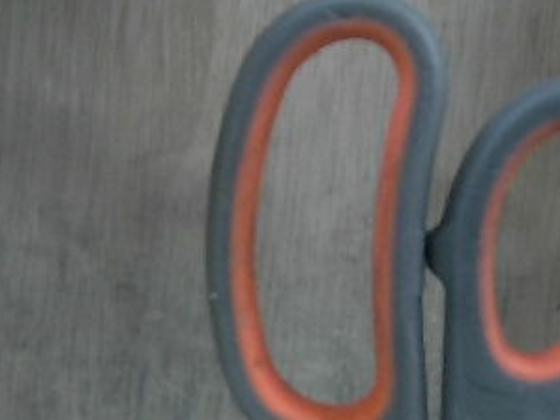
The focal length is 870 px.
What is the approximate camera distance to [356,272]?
197 millimetres

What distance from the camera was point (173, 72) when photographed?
190mm

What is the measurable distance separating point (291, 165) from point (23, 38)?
6.1 cm

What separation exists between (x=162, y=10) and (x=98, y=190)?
0.040 m

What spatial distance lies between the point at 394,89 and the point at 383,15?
0.059 meters

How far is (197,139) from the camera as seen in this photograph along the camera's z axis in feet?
0.628

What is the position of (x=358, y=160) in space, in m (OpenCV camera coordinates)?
(0.018, -0.011, 0.195)

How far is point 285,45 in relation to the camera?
0.141m

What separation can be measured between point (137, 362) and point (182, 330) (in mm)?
12

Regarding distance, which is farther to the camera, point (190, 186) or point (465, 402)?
point (190, 186)

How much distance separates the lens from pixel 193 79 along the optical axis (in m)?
0.191

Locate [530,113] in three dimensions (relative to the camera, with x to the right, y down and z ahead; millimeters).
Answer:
(39, -15, 134)

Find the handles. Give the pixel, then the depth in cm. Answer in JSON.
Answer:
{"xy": [456, 317], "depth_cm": 13.6}

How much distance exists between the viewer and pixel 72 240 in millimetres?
191

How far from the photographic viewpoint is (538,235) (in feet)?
0.665

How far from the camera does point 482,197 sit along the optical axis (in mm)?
134
